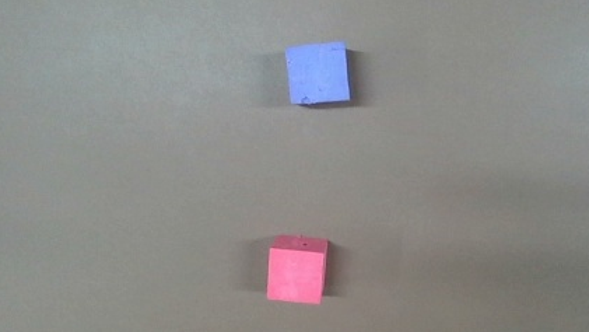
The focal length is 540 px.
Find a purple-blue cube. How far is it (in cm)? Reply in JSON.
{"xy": [318, 66], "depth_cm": 55.4}
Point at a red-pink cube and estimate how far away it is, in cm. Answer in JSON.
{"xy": [295, 273], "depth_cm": 59.4}
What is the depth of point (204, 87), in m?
0.619
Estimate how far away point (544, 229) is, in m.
0.637
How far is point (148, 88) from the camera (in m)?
0.621
